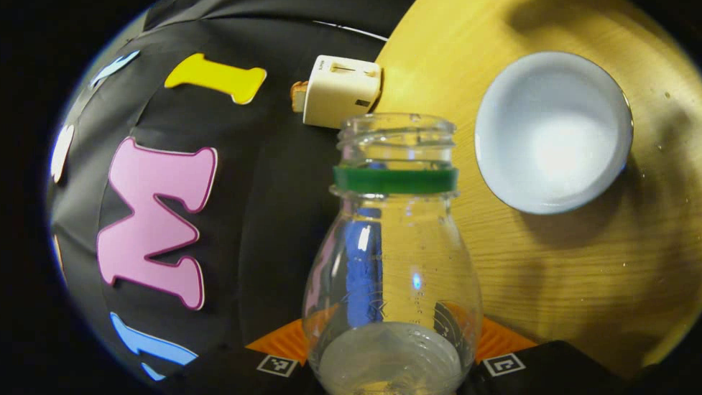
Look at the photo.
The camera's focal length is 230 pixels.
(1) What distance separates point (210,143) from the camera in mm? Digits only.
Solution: 456
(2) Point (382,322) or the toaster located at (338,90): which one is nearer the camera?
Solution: point (382,322)
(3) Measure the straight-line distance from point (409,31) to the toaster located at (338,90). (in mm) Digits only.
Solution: 225
